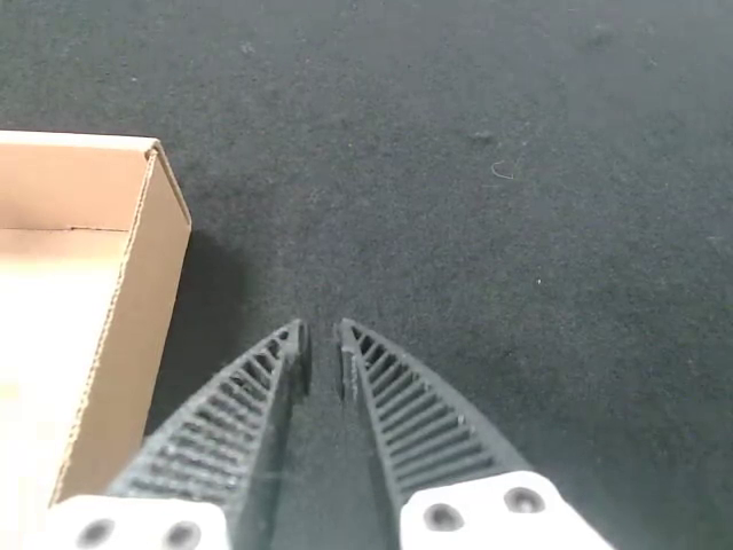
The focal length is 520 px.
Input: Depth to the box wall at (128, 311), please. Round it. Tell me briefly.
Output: The camera sees the box wall at (128, 311) at a depth of 0.16 m.
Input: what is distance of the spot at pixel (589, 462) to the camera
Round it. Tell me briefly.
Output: In this image, the depth of the spot at pixel (589, 462) is roughly 0.17 m.
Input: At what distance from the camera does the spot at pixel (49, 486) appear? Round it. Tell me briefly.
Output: The depth of the spot at pixel (49, 486) is 0.17 m.
